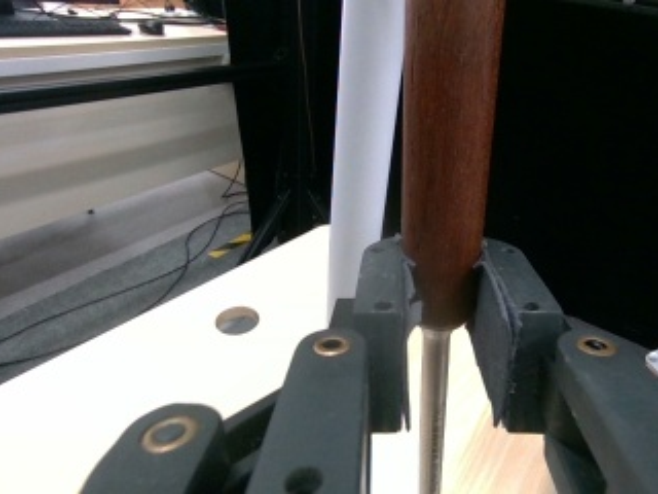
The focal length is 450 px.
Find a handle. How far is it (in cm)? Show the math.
Position in the image: (451, 155)
Endpoints: (404, 161), (488, 165)
Size in pixels = √((488 − 404)² + (165 − 161)²) = 84 px
Physical size ≈ 1.7 cm
Depth = focal length × physical size / size in pixels = 450 × 1.7 / 84 = 9.1 cm
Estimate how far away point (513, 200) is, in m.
1.33
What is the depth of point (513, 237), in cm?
137.8
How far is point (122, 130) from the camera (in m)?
1.45
